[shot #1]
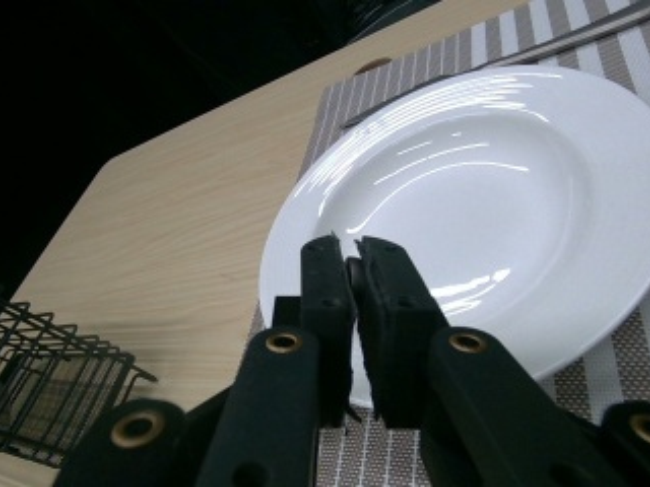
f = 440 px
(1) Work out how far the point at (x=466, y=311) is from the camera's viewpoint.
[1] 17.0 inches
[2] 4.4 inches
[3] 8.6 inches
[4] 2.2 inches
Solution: [3] 8.6 inches
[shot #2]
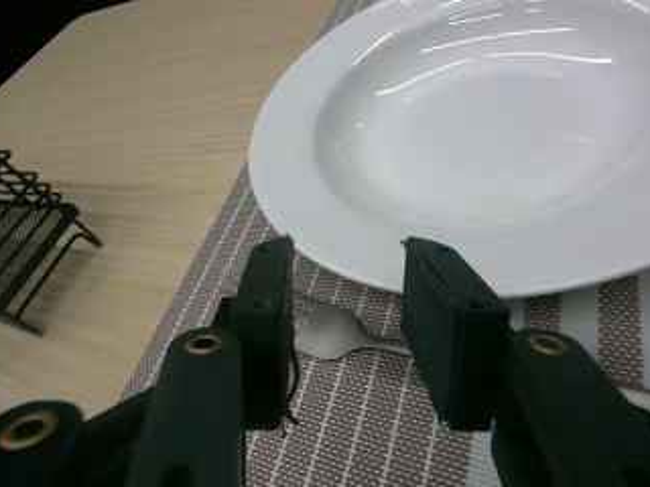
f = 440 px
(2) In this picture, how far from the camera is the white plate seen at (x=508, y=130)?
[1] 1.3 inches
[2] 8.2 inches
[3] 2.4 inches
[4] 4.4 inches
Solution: [2] 8.2 inches
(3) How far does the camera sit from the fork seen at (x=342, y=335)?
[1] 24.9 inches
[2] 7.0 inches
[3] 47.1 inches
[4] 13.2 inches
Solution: [2] 7.0 inches
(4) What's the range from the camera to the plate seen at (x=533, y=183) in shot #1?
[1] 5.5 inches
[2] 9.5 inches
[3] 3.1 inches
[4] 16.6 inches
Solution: [2] 9.5 inches
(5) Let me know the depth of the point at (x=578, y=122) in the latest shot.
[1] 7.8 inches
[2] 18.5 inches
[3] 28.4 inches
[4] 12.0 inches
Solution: [1] 7.8 inches
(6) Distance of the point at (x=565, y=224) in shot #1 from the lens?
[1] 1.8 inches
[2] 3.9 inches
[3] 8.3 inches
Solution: [3] 8.3 inches
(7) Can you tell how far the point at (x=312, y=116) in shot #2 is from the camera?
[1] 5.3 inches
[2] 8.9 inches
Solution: [2] 8.9 inches
